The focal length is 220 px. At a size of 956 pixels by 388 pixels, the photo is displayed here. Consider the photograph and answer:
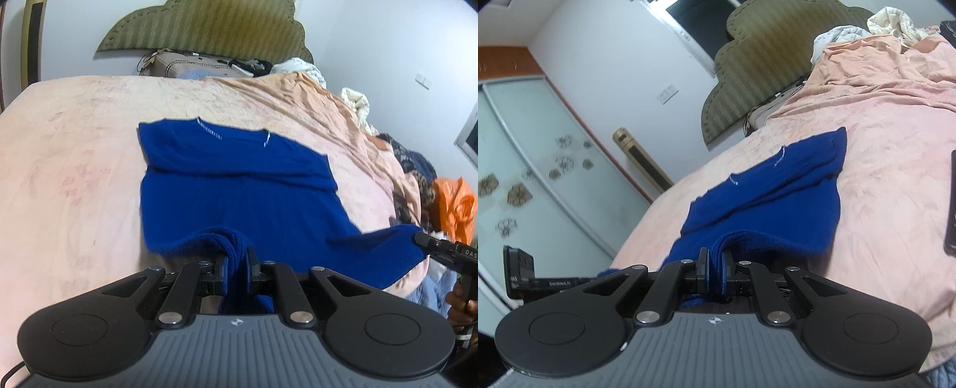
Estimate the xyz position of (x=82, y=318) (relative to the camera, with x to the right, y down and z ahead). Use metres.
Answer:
(-0.050, 0.039, 0.050)

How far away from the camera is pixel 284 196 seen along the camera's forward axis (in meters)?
0.409

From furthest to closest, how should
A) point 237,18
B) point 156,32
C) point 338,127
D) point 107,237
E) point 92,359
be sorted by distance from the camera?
1. point 237,18
2. point 156,32
3. point 338,127
4. point 107,237
5. point 92,359

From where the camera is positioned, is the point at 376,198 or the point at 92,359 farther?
the point at 376,198

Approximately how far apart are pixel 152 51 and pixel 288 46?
126.1 cm

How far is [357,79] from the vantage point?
176.4 cm

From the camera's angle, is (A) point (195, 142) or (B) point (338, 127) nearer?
(A) point (195, 142)

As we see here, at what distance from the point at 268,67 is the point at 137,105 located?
102.9cm

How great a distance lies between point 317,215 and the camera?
0.395 m

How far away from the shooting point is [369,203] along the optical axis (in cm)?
51.3

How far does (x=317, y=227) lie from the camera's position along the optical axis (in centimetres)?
37.2

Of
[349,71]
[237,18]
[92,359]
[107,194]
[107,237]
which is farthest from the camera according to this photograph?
[349,71]

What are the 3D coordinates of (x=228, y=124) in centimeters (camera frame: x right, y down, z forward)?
(-1.9, -18.8, 56.1)

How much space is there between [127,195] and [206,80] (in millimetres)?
694

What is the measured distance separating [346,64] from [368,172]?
191.5 cm

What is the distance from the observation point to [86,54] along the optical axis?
95.2 cm

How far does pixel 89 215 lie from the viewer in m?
0.254

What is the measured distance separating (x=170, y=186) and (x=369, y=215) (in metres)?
0.460

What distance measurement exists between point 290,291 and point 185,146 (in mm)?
386

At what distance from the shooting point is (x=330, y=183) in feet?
1.609

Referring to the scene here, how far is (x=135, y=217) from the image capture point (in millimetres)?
279

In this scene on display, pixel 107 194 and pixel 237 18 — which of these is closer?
pixel 107 194

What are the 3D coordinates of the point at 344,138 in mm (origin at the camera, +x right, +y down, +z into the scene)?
(404, -215, 732)
